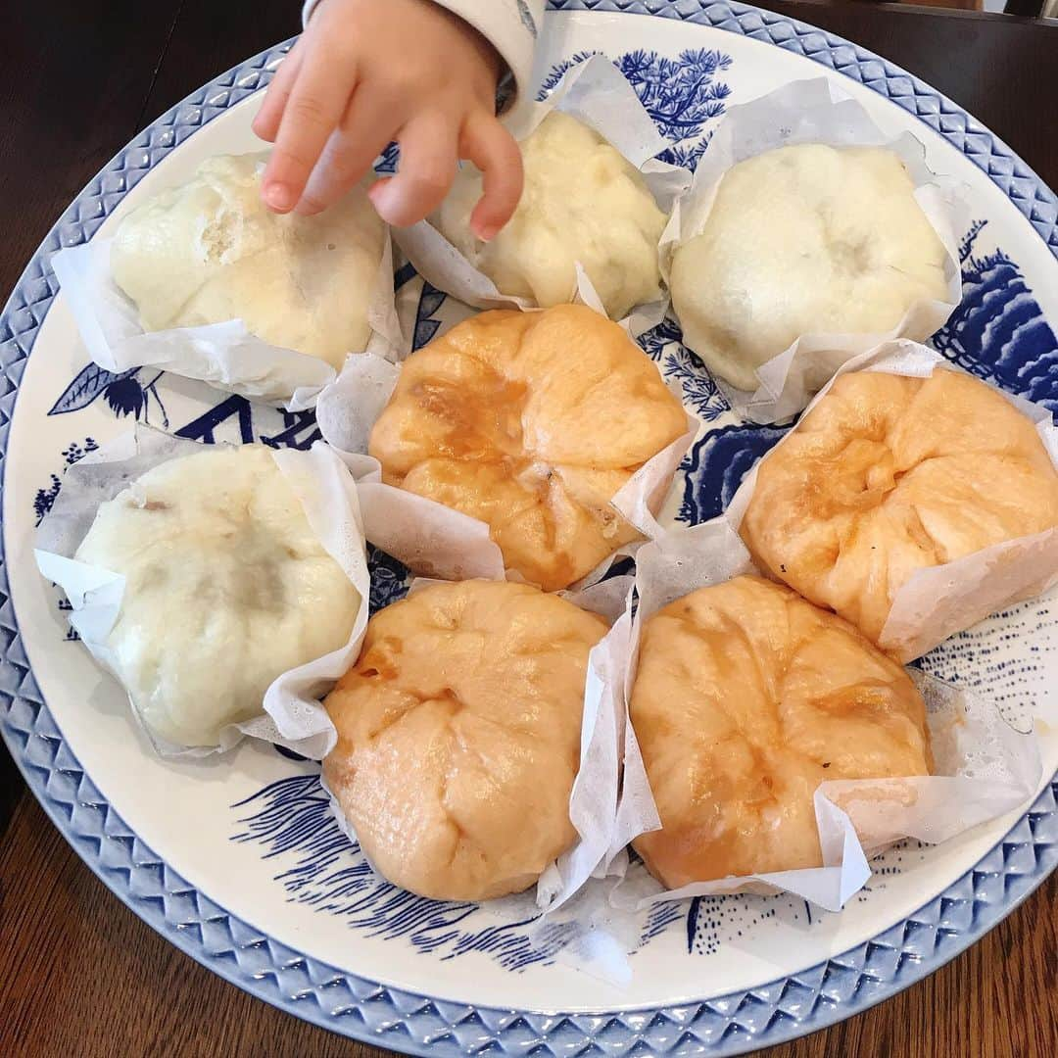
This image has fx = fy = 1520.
The white steamed bun at (215, 590) is approximately 75 mm in width.
The steamed dough at (463, 737) has a width of 81 mm.
The picture puts the steamed dough at (463, 737) at a depth of 379 mm.
The white steamed bun at (215, 590) sits 396 mm from the camera.
